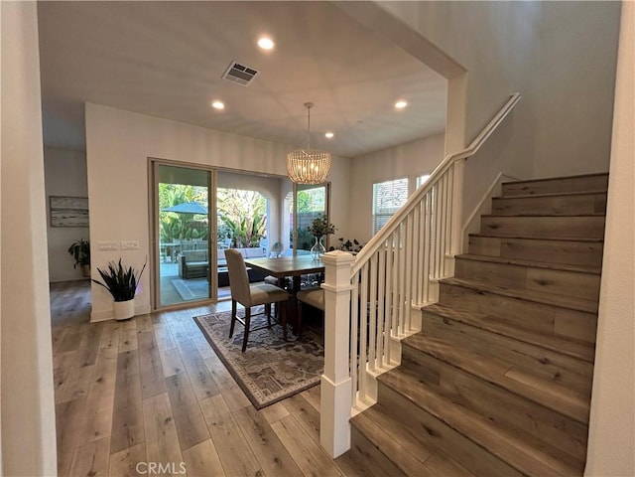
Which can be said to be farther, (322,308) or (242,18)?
(322,308)

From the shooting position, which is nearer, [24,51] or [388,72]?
[24,51]

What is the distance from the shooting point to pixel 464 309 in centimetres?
180

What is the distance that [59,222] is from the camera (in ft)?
18.2

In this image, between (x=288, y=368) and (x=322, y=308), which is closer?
(x=288, y=368)

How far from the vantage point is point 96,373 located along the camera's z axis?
7.50 ft

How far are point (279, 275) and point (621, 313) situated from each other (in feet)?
7.87

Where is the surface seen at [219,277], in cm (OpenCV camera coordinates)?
(-197, 79, 538)

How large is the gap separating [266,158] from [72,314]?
12.0 feet

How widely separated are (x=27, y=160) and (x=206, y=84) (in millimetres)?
2559

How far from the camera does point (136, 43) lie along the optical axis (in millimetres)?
2170

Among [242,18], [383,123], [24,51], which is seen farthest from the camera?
[383,123]

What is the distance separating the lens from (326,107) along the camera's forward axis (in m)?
3.39

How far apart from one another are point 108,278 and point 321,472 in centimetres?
339

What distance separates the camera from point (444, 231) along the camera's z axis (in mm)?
2064

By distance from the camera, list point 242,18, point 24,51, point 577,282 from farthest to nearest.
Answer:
1. point 242,18
2. point 577,282
3. point 24,51

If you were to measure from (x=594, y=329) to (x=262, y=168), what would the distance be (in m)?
4.51

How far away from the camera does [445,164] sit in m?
2.02

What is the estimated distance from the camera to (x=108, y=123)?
3414mm

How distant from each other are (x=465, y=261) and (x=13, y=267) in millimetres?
2337

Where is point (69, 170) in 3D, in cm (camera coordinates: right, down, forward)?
(-524, -144, 565)

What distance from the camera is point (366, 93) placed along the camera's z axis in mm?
3012

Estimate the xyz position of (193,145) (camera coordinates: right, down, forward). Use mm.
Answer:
(-1879, -1411, 4062)
